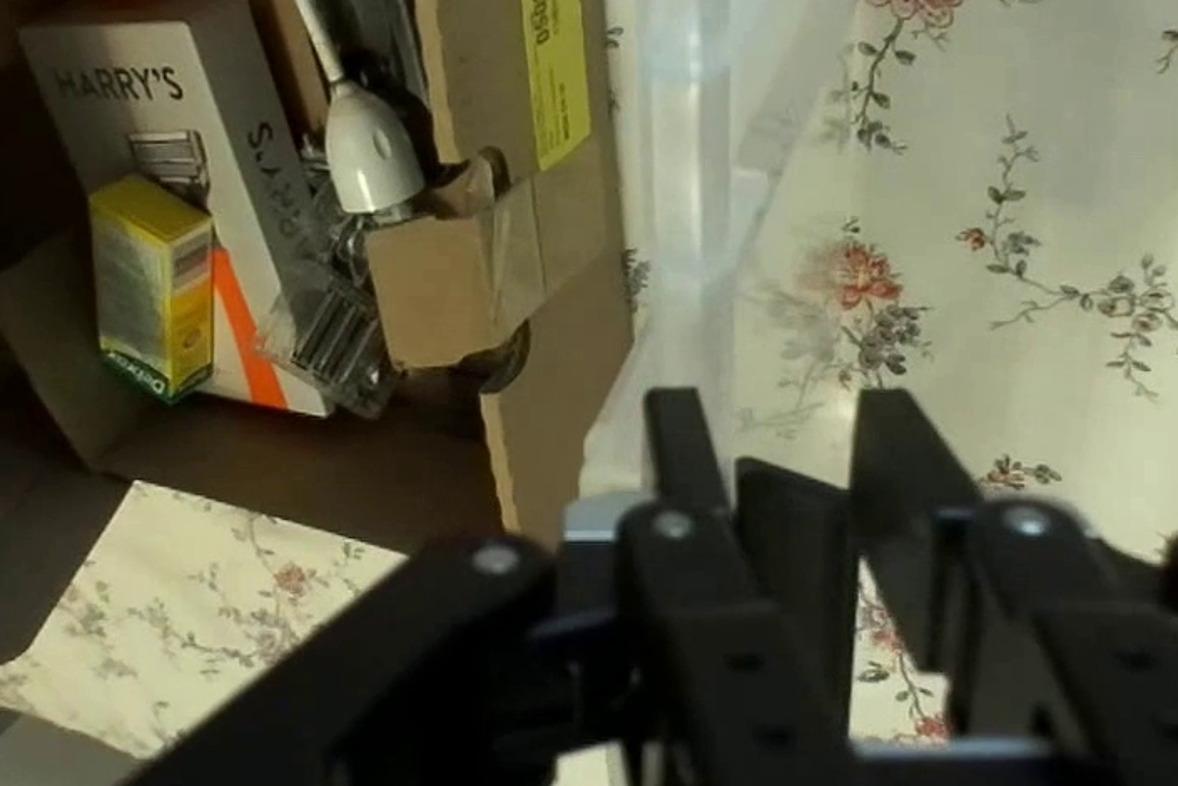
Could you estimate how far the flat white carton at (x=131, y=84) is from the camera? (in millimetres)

approx. 519 millimetres

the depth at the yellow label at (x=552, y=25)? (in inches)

approx. 16.8 inches

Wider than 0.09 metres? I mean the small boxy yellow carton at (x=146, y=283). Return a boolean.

false

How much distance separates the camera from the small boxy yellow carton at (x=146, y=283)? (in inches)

approx. 21.3 inches

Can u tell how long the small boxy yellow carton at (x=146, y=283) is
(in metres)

approx. 0.106 metres

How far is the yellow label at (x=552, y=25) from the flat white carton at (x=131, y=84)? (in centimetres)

approx. 20.1 centimetres

